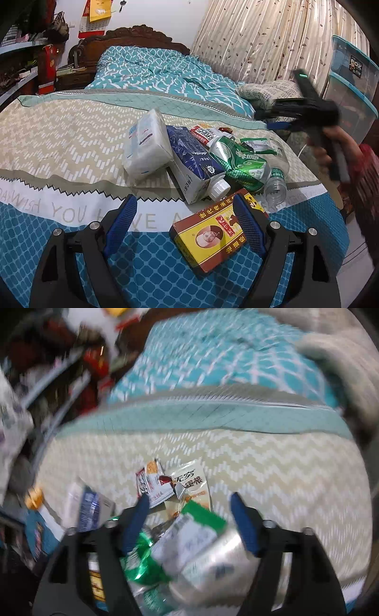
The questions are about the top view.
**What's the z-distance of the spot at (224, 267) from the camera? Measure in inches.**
5.0 in

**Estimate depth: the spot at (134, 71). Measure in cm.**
85.3 cm

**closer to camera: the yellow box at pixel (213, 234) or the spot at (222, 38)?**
the yellow box at pixel (213, 234)

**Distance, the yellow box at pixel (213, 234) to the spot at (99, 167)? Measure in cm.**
17.3 cm

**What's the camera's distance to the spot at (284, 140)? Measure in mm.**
697 mm

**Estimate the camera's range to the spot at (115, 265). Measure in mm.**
100 mm

